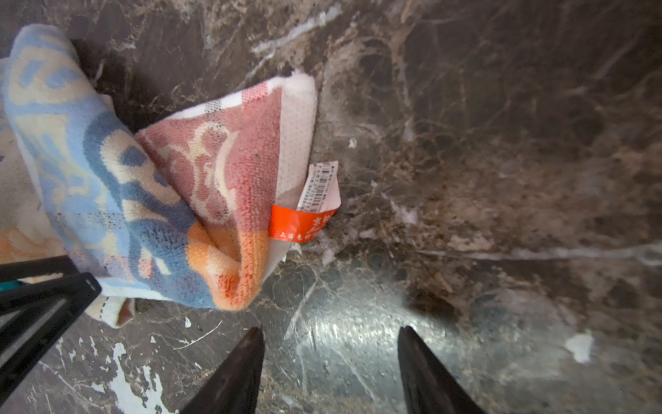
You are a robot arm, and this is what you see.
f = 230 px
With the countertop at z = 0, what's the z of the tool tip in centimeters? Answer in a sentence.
The tips are 2.7 centimetres up.
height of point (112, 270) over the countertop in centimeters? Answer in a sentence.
Its height is 2.7 centimetres.
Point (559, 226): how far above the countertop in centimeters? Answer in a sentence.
It's 0.0 centimetres up.
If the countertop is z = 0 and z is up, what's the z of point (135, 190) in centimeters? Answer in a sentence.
It's 3.1 centimetres up.
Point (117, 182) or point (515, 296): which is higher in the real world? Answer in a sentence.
It's point (117, 182).
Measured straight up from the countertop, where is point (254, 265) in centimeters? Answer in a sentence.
Its height is 2.6 centimetres.
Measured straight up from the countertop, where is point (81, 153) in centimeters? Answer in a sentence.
It's 3.6 centimetres up.
